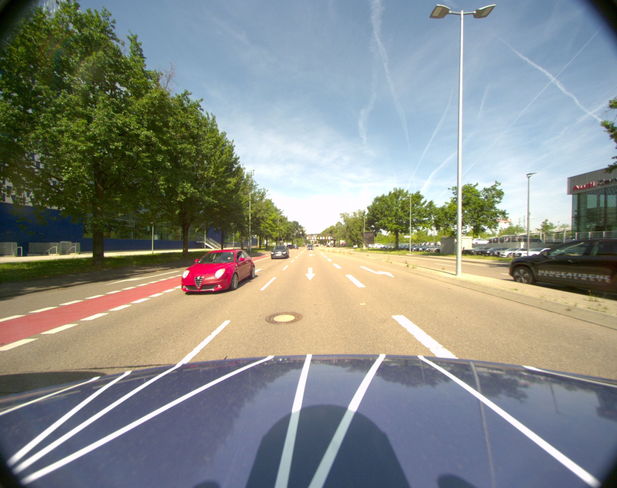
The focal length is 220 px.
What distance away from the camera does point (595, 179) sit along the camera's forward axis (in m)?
28.5

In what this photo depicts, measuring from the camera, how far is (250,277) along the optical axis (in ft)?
32.0

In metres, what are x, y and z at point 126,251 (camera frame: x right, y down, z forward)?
(-26.86, 0.73, 31.73)

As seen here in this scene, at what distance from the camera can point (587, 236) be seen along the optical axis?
27.9 m

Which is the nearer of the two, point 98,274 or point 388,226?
point 98,274

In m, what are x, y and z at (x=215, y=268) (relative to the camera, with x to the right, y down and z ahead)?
(-3.24, 0.77, 7.46)

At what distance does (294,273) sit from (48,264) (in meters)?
18.0

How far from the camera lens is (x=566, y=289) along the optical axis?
237 inches

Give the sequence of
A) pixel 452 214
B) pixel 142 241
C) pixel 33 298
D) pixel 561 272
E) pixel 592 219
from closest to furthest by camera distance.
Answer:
pixel 561 272
pixel 33 298
pixel 452 214
pixel 142 241
pixel 592 219

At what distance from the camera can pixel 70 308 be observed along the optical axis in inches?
246

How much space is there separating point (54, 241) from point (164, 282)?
80.9 feet

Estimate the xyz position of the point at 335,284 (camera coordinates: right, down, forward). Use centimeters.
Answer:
(107, 153, 879)

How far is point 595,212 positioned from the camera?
41.8m

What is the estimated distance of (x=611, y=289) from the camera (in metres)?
5.07

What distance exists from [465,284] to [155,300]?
1012cm

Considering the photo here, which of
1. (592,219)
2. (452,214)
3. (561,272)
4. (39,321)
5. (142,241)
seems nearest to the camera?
(39,321)

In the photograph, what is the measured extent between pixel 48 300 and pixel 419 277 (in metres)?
14.0

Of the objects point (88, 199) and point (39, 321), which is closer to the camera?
point (39, 321)

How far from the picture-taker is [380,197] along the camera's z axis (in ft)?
159

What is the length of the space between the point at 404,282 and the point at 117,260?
2420 centimetres

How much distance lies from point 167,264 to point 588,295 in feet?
79.8

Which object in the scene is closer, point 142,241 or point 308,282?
point 308,282

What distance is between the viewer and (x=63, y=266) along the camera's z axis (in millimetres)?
15180
